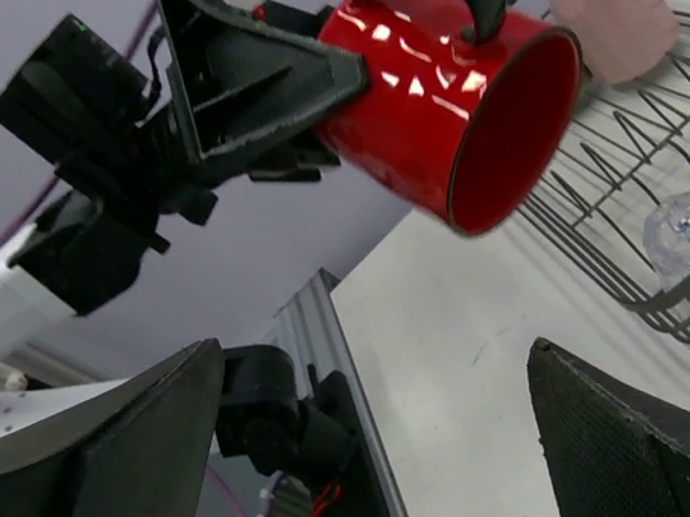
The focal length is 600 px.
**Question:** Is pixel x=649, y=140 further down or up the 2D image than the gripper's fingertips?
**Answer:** up

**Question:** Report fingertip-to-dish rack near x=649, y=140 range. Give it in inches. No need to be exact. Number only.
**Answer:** 17

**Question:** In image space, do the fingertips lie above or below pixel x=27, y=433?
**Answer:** above

